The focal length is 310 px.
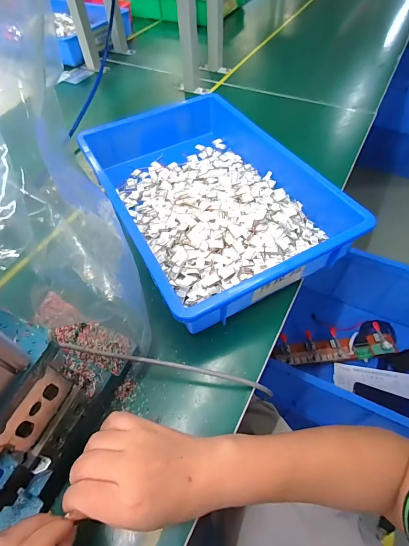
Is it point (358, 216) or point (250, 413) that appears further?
point (250, 413)

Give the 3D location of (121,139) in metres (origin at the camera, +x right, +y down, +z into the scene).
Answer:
(-0.159, -0.256, 0.600)

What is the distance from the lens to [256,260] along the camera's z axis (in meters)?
0.432

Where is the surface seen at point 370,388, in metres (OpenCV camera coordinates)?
(0.443, 0.310, 0.837)

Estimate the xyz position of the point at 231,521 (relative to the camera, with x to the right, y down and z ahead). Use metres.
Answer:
(0.042, 0.378, 0.475)

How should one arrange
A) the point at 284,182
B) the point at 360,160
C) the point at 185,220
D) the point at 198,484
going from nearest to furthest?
the point at 198,484 → the point at 185,220 → the point at 284,182 → the point at 360,160

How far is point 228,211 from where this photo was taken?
46.9 centimetres

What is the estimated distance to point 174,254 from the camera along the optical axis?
0.448 metres

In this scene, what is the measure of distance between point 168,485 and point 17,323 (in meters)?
0.177

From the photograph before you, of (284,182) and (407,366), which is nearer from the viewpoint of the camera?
(284,182)

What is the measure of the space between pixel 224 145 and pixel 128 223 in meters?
0.322

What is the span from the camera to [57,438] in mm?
294

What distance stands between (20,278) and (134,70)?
0.726 meters

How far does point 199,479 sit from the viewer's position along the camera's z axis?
27.2 centimetres

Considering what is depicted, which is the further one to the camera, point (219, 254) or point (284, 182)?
point (284, 182)

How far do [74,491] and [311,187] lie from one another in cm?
46.4

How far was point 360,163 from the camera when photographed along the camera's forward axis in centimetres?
165.2

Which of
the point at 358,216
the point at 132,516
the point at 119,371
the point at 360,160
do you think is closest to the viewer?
the point at 132,516

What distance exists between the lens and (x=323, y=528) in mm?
424

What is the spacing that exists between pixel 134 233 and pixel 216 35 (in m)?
0.660

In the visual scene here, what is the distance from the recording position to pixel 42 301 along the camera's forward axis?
1.410 ft

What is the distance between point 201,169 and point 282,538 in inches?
23.14

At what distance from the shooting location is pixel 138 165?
2.039 feet
